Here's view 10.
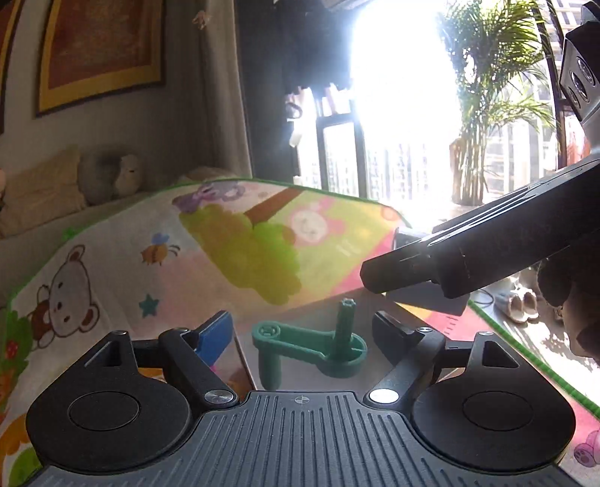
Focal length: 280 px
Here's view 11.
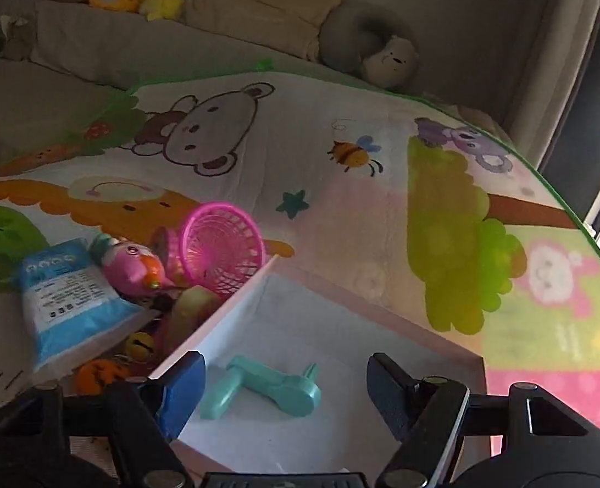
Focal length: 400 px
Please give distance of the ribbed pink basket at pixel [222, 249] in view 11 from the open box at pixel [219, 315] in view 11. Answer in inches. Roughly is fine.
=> 4
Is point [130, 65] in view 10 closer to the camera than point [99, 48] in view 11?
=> yes
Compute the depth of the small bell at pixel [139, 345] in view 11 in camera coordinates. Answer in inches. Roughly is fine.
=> 10
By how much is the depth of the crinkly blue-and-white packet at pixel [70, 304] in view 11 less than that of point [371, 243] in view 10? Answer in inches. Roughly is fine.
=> 11
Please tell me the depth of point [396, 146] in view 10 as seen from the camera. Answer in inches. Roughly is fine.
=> 97
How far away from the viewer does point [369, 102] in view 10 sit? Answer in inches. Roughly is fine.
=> 91
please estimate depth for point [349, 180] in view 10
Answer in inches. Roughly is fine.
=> 125
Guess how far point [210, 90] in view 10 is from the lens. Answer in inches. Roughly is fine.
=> 31
